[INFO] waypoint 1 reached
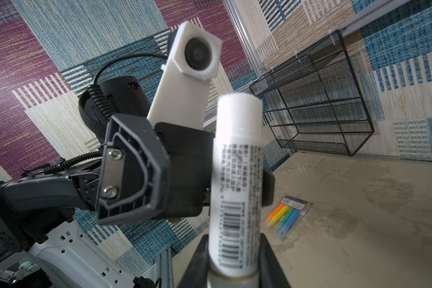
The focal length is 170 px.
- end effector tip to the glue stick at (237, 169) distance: 0.05 m.
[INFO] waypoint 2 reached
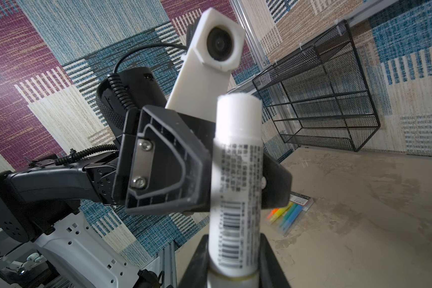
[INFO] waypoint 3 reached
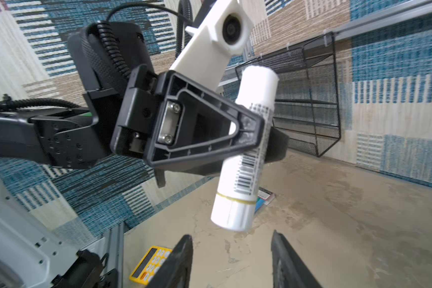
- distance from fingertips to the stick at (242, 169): 0.04 m.
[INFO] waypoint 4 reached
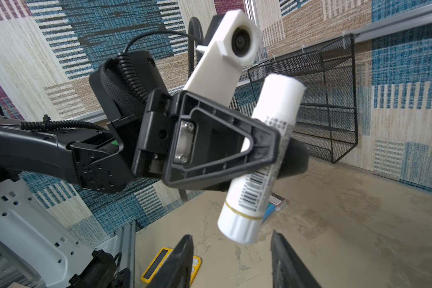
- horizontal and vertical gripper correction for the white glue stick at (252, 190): 0.01 m to the right, then 0.03 m up.
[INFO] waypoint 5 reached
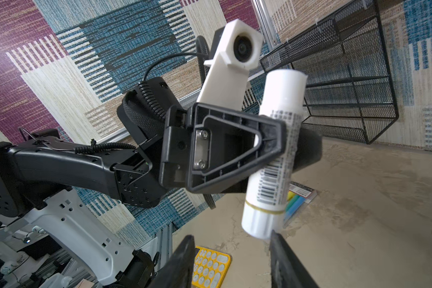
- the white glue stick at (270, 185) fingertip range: 0.04 m.
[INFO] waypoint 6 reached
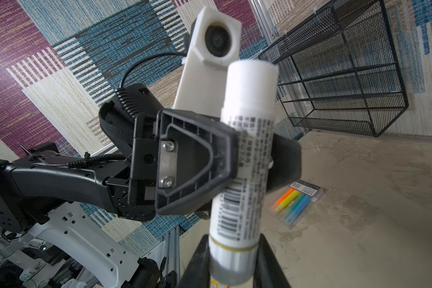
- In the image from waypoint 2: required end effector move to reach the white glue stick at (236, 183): 0.00 m to the right, then 0.04 m up, then 0.01 m back.
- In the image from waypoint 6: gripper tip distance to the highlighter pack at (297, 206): 0.41 m.
